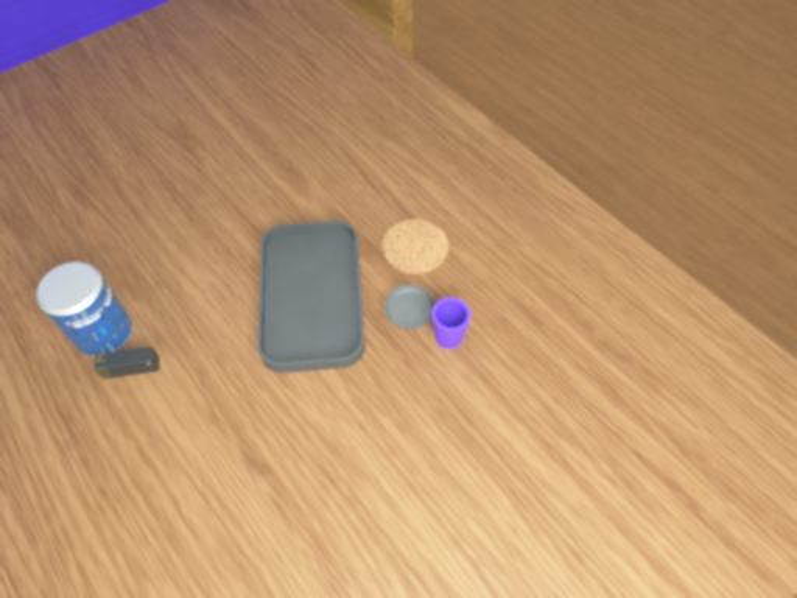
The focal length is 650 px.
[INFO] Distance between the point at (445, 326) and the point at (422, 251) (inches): 5
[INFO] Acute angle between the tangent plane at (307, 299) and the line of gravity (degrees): 90
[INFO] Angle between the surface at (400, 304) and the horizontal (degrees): 2
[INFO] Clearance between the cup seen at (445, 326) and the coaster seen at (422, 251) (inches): 3
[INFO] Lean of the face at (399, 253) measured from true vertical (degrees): 90
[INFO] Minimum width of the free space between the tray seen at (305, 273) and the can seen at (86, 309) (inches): 7
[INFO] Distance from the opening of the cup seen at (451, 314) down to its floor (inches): 2
